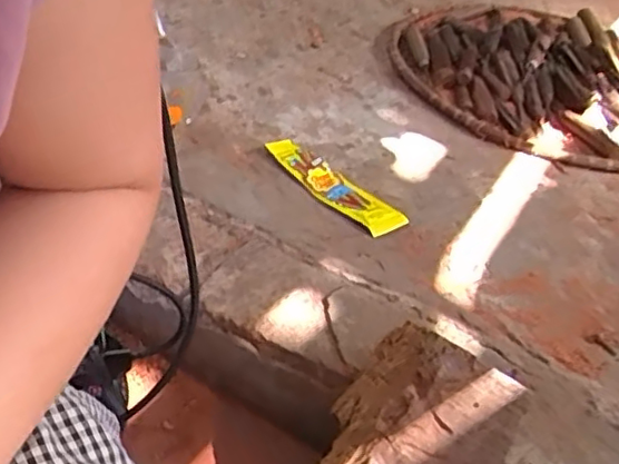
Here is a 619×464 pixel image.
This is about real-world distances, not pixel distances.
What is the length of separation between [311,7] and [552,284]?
0.661 meters

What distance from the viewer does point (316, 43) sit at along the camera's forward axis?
1060mm

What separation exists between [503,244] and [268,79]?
39.2 cm

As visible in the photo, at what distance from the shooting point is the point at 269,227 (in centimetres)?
66.4

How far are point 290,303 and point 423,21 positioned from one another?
0.724 m

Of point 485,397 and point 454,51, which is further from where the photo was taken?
point 454,51

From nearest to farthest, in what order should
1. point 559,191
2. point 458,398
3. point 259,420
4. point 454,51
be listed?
point 458,398 → point 259,420 → point 559,191 → point 454,51

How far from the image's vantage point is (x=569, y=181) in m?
0.895

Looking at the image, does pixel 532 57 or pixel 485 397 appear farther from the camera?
pixel 532 57

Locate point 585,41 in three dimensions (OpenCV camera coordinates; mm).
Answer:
(470, -326, 1199)

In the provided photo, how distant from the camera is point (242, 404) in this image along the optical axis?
0.602m

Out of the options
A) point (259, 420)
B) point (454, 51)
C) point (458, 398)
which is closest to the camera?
point (458, 398)

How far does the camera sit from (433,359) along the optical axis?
1.576ft

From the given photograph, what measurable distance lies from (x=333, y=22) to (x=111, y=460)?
3.072ft

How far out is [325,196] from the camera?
762 mm

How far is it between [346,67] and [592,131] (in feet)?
1.174

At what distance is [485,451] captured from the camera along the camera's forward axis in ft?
1.610

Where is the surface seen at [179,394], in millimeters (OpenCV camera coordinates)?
(-115, 145, 601)

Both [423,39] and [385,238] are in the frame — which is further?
[423,39]

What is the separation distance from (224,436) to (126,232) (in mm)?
321

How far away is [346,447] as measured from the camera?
1.598ft

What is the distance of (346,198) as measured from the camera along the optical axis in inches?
29.60

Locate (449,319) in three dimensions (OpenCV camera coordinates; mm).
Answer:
(122, 77, 606)
